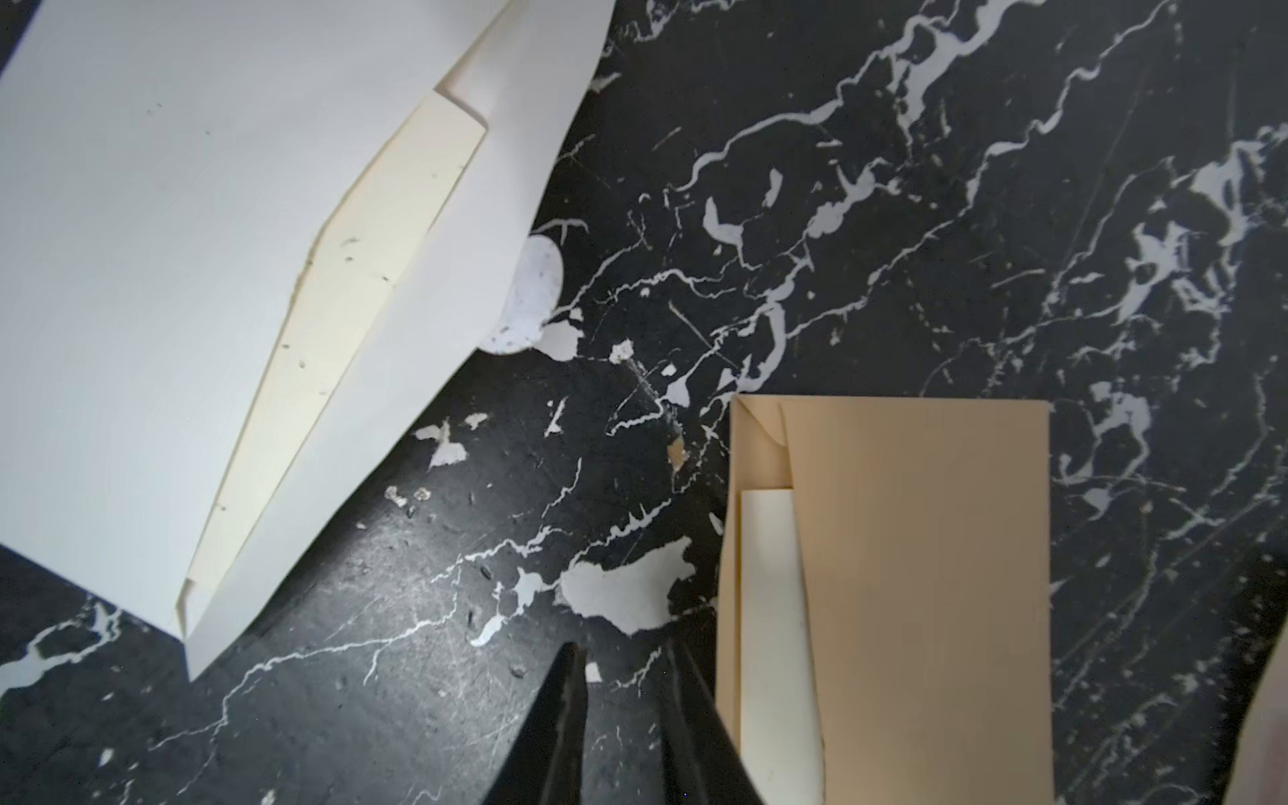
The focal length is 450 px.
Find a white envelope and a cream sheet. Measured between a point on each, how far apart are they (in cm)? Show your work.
White envelope: at (175, 279), depth ≈ 11.6 cm
Cream sheet: at (775, 627), depth ≈ 13.3 cm
Difference across the image ≈ 18.4 cm
Depth difference = 13.3 − 11.6 = 1.7 cm
Straight-line distance = √(difference across the image² + depth difference²) = √(18.4² + 1.7²) = 18.5 cm
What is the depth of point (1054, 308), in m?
0.152
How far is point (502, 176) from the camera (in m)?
0.126
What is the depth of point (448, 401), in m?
0.130
